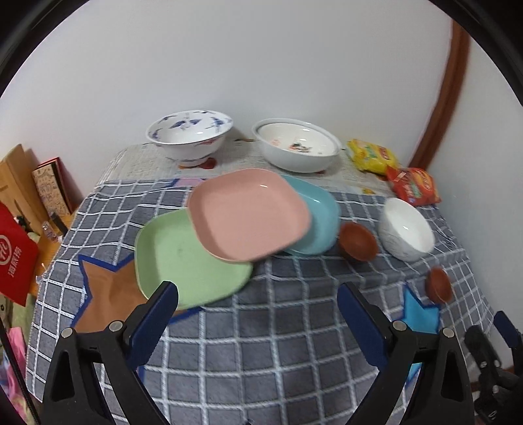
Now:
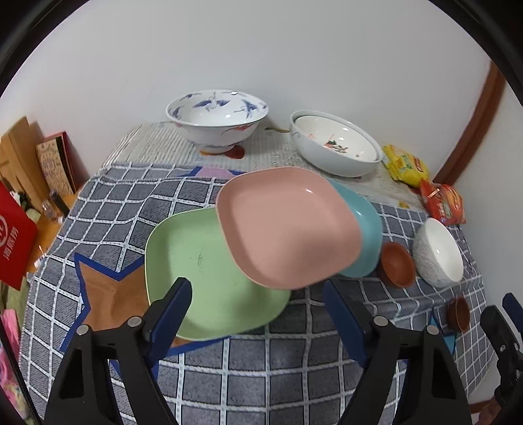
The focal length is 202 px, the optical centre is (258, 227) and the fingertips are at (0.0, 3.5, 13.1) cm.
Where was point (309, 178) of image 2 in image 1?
[264, 176]
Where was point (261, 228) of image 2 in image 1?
[225, 220]
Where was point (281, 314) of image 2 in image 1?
[245, 286]
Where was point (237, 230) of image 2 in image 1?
[205, 223]
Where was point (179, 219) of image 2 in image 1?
[161, 221]
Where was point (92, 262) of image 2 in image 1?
[93, 259]
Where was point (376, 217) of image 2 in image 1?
[333, 203]
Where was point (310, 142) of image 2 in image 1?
[270, 147]
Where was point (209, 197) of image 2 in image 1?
[186, 202]
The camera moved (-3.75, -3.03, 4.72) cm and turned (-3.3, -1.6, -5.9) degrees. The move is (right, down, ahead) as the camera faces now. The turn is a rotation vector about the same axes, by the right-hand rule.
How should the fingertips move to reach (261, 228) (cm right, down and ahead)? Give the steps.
Same point in image 1: (225, 220)
Lens distortion: small
Without the rotation = (225, 220) rotated by (3.3, 1.6, 5.9) degrees = (232, 205)
Parallax in x = 232 − 261 = -29 px
Pixels from centre = 232 − 258 = -26 px
Depth = (focal length × move right − pixels from centre × move ahead) / parallax = (202 × (-3.75) − (-26) × 4.72) / (-29) = (-757.5 − (-122.72)) / (-29) = -634.78 / (-29) = 21.9 cm
Right of the camera = (x − centre x) × depth / focal length = (261 − 258) × 21.9 / 202 = 0.3 cm
Down from the camera = (y − centre y) × depth / focal length = (228 − 227) × 21.9 / 202 = 0.1 cm
Offset = (right, down, depth) − fingertips = (0.3, 0.1, 21.9) − (0.0, 3.5, 13.1) = (0.3, -3.4, 8.8) cm
Would closing now pinch that exact spot? no
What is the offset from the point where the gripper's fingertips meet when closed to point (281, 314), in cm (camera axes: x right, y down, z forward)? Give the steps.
Same point in image 1: (245, 286)
Lens distortion: too large to triangulate
Depth by eye ≈ 19.0 cm
Right of the camera ≈ 2.4 cm
Down from the camera ≈ 8.8 cm
Offset = (right, down, depth) − fingertips = (2.4, 8.8, 19.0) − (0.0, 3.5, 13.1) = (2.4, 5.3, 5.9) cm
Would closing now pinch that exact spot? no
